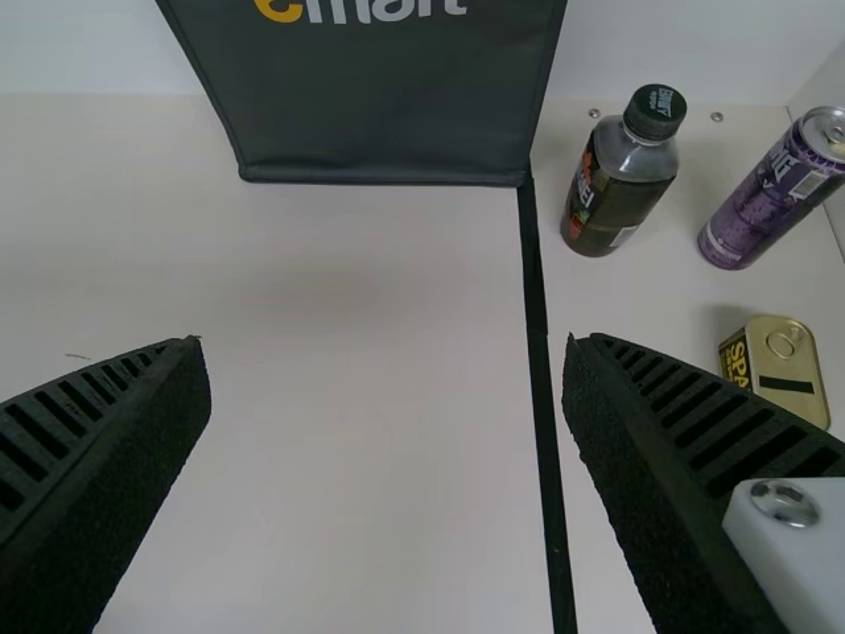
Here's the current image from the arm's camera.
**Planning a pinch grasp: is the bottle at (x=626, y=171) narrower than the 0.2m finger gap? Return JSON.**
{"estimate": true}

